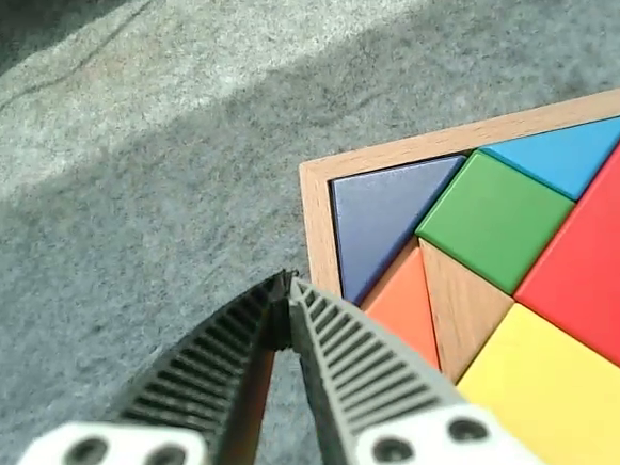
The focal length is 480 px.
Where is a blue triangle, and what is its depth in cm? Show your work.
Location: (562, 153)
Edges: (557, 130), (573, 200)
Apparent size = √((573 − 557)² + (200 − 130)²) = 72 px
Physical size ≈ 2.4 cm
Distance from the camera = focal length × physical size / apparent size = 480 × 2.4 / 72 = 16.0 cm
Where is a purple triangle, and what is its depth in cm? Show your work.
Location: (379, 209)
Edges: (335, 179), (413, 232)
Apparent size = √((413 − 335)² + (232 − 179)²) = 94 px
Physical size ≈ 3.4 cm
Distance from the camera = focal length × physical size / apparent size = 480 × 3.4 / 94 = 17.4 cm
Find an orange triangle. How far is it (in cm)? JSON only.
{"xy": [403, 311], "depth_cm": 15.3}
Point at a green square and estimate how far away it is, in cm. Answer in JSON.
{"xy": [499, 219], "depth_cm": 15.3}
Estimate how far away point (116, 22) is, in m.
0.247
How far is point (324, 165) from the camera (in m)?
0.178
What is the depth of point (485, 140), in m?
0.164
